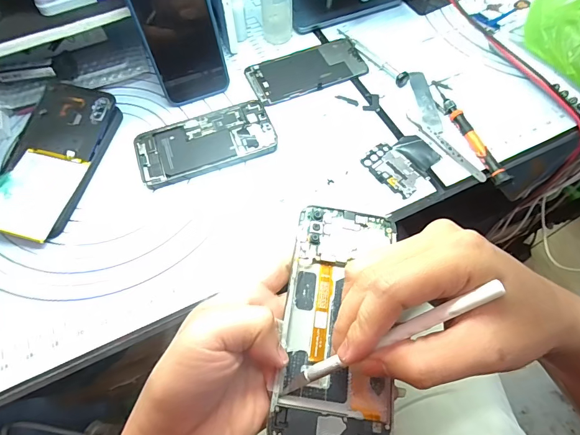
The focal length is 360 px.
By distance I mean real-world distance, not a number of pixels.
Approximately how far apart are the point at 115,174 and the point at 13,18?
0.537ft

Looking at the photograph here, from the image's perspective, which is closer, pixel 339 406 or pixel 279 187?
pixel 339 406

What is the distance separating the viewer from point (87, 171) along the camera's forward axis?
35.8 centimetres

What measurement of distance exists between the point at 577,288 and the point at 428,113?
43.56 inches

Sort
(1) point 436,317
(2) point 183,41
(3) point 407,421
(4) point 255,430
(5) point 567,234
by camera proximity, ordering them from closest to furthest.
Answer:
1. (1) point 436,317
2. (4) point 255,430
3. (3) point 407,421
4. (2) point 183,41
5. (5) point 567,234

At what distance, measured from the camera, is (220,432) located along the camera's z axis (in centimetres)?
20.6

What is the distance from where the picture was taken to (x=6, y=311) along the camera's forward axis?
30.5 cm

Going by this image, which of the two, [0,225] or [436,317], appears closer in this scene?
[436,317]

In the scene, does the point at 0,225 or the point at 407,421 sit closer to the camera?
the point at 0,225

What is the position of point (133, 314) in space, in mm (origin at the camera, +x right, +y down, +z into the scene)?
(-135, 83, 308)

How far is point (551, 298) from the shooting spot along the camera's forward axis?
18.7 cm

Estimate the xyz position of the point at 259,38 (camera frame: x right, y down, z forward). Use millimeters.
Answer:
(-39, -230, 461)

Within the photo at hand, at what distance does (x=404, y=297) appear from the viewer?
0.17 m

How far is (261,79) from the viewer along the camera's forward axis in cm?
42.7

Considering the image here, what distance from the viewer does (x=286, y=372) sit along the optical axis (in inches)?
8.65

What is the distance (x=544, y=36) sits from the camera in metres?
0.42

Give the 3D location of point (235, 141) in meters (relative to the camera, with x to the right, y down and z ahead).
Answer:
(-0.058, -0.080, 0.378)

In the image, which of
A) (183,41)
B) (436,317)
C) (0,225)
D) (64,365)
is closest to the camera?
(436,317)

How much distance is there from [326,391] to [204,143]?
0.884 ft

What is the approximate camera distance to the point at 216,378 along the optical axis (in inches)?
7.55

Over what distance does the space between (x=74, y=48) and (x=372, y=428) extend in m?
0.48

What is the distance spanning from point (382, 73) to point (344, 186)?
16.5cm

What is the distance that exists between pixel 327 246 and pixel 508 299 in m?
0.11
